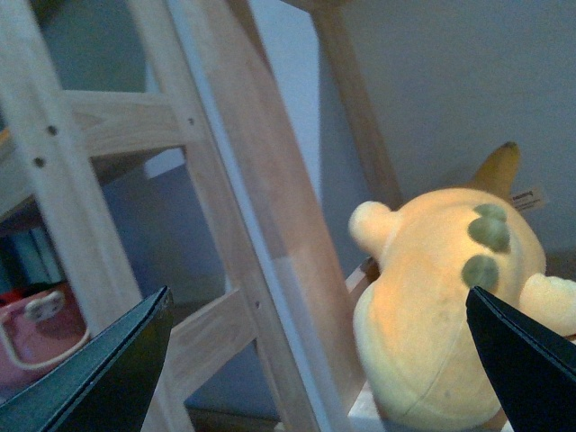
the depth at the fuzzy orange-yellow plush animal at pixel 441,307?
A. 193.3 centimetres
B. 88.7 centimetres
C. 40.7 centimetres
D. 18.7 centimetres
D. 18.7 centimetres
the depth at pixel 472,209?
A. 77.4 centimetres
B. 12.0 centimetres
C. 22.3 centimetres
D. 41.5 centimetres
C. 22.3 centimetres
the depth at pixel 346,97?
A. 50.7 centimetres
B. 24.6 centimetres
A. 50.7 centimetres
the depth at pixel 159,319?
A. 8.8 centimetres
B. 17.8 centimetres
A. 8.8 centimetres
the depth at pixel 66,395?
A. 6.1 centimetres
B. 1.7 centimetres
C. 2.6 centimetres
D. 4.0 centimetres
A. 6.1 centimetres
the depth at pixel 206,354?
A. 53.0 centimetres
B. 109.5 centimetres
A. 53.0 centimetres
